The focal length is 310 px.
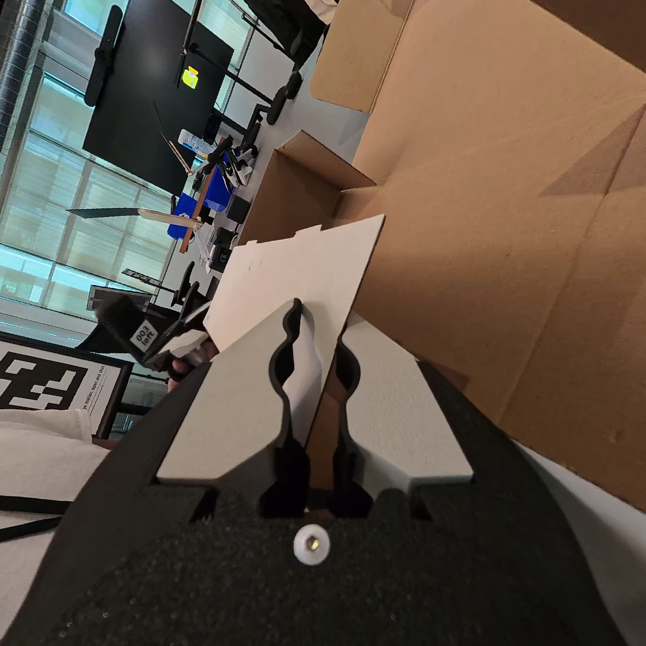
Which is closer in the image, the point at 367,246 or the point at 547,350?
the point at 367,246

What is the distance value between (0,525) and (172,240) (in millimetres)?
5293

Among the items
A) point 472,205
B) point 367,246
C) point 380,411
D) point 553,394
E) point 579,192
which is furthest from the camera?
point 472,205

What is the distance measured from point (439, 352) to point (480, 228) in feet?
0.294

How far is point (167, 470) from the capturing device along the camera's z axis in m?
0.063

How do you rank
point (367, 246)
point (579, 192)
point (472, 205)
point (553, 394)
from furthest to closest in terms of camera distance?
point (472, 205) > point (579, 192) > point (553, 394) > point (367, 246)

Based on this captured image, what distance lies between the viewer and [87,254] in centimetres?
457.3

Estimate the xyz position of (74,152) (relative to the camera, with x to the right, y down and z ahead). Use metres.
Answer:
(-3.410, -2.331, 4.237)

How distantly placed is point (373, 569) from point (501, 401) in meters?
0.148

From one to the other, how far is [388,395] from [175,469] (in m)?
0.053

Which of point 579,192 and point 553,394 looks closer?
point 553,394

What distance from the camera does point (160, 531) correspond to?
5.3 cm

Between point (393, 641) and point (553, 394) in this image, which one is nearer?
point (393, 641)

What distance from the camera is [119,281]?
4784 millimetres

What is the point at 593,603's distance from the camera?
4.6 cm

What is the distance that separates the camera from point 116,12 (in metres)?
2.882

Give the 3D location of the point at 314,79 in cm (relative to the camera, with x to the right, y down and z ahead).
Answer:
(-1.1, -32.4, 42.1)

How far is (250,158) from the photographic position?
128.1 centimetres

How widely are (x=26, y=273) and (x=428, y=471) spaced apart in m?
6.023

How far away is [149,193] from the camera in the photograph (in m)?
4.679

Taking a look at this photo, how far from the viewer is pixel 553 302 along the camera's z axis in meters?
0.161

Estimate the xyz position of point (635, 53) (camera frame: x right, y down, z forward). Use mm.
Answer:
(137, -118, 142)

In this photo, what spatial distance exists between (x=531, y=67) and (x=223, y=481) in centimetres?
31.2
